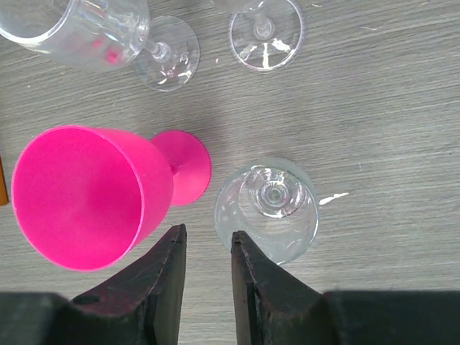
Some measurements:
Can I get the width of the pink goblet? Around 7.7cm across.
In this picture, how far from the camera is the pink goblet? About 25.7cm.
